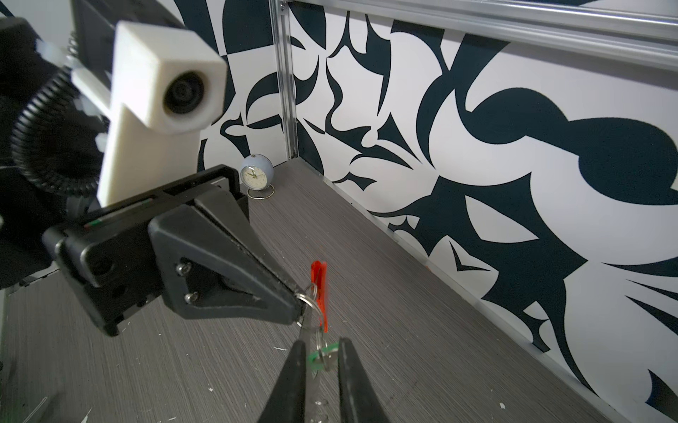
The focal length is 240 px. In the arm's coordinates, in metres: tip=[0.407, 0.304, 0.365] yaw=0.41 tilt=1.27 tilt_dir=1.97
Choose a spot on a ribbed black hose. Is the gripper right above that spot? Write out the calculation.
Ribbed black hose: at (64, 184)
Where the gripper would land: below the picture
Error right in the picture ≈ -0.150 m
Error up in the picture ≈ 0.082 m
Picture right, in the arm's axes = (cos(yaw), sin(yaw)) = (cos(0.41), sin(0.41)) = (0.917, 0.399)
Picture up, in the arm's axes = (-sin(yaw), cos(yaw)) = (-0.399, 0.917)
Move = error right × picture right + error up × picture up = -0.150 × (0.917, 0.399) + 0.082 × (-0.399, 0.917) = (-0.170, 0.015) m
Target = tip + move = (0.407, 0.304) + (-0.170, 0.015) = (0.237, 0.319) m
Length of the move = √((-0.170)² + 0.015²) = 0.171 m
Lined up (within 0.02 m)? 0.171 ≥ 0.02, so no
